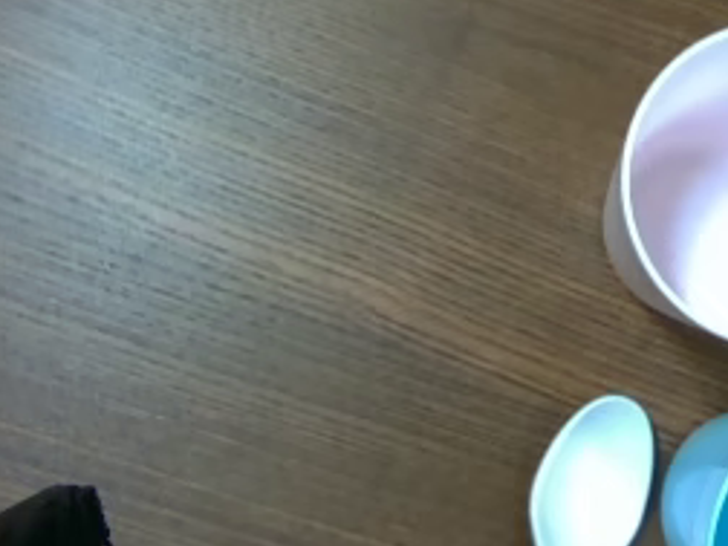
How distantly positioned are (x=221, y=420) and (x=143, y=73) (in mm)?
106

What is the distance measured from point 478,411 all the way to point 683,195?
9.1 cm

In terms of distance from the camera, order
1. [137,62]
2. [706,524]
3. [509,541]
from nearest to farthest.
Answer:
1. [706,524]
2. [509,541]
3. [137,62]

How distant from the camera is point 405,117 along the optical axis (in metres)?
0.290

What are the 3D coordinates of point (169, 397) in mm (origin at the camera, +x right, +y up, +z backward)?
(-53, -35, -288)

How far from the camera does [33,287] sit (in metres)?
0.295

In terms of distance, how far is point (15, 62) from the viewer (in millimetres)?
301

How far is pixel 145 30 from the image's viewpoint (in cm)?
29.9

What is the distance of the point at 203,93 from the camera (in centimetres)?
29.6

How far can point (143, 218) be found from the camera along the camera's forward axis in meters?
0.294

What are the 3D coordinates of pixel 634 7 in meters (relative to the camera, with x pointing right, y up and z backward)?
(0.086, 0.085, -0.287)

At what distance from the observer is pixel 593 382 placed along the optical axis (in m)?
0.278

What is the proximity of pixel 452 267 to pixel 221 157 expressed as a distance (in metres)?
0.076

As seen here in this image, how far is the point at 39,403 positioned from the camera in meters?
0.291

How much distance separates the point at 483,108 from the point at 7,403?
0.160 m

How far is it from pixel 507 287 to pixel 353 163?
0.060m

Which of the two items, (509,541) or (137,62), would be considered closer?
(509,541)

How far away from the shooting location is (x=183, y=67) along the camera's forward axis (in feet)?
0.975

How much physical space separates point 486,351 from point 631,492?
5.9cm

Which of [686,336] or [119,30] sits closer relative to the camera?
[686,336]

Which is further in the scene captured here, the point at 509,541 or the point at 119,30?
the point at 119,30

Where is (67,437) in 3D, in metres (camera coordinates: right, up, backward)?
(-0.080, -0.046, -0.290)

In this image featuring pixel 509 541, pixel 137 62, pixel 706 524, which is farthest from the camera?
pixel 137 62
